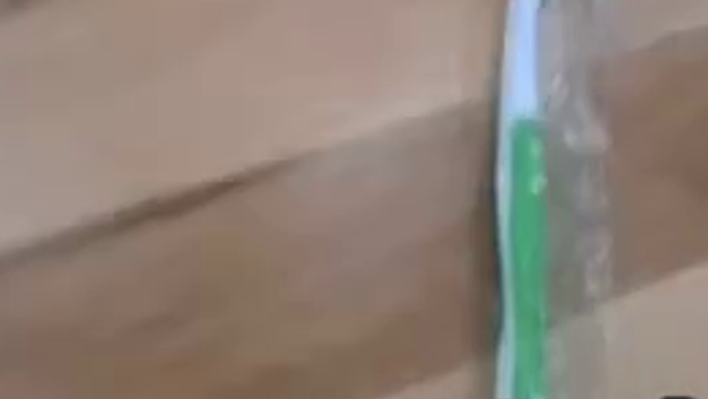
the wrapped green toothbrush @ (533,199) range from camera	0.154 m.
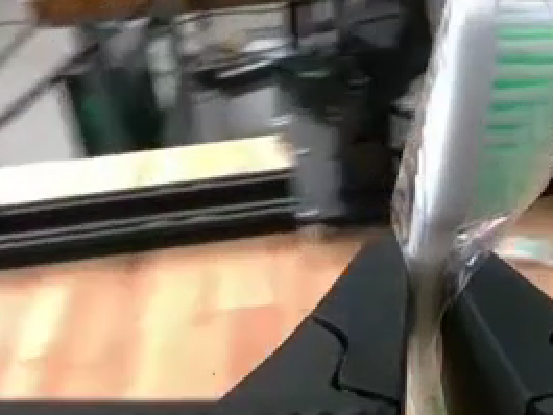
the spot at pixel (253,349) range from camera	0.450 m.
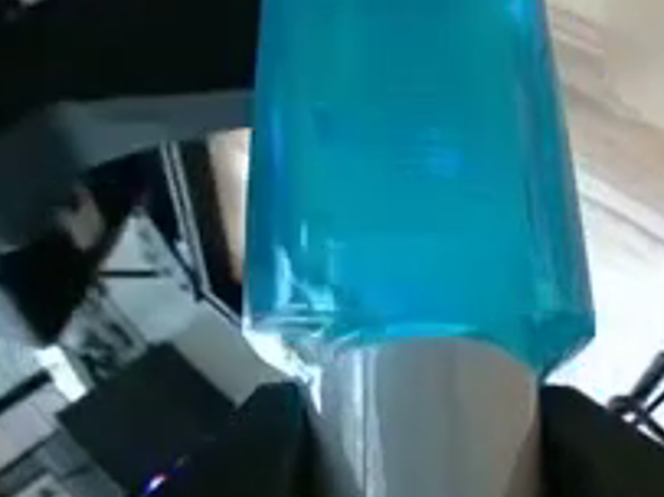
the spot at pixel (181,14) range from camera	0.176 m.
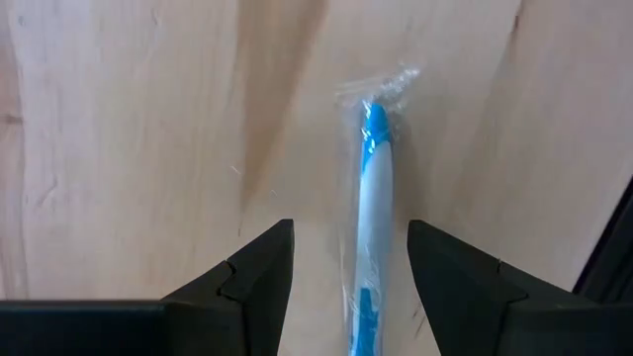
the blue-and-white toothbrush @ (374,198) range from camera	0.107 m.
